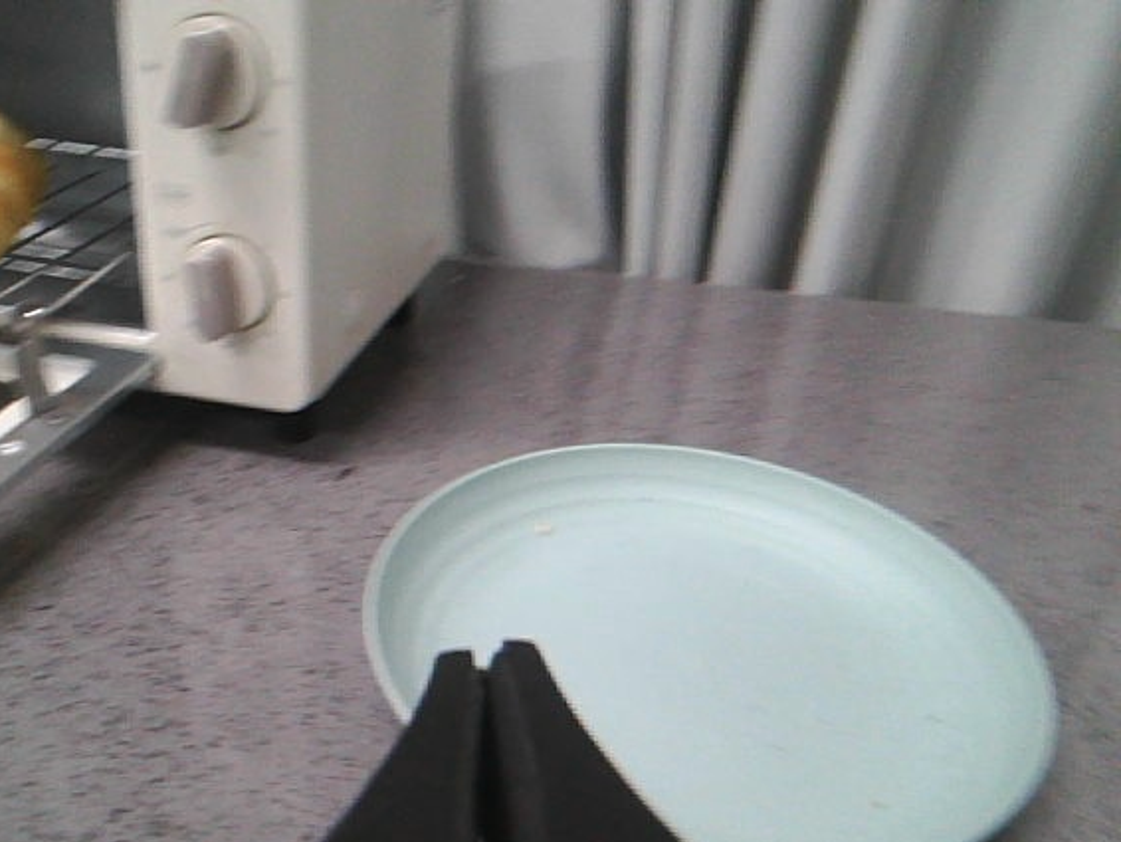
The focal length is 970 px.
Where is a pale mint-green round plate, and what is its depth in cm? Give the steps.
Pixel: (818, 694)
Edge pixels: (424, 501), (1023, 804)
Span in pixels = √((1023 - 424)² + (804 - 501)²) = 671 px
True span ≈ 19.7 cm
Distance from the camera = focal length · true span / span in pixels = 970 · 19.7 / 671 = 28.5 cm
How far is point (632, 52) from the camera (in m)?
0.610
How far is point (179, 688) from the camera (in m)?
0.294
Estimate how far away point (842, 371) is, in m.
0.534
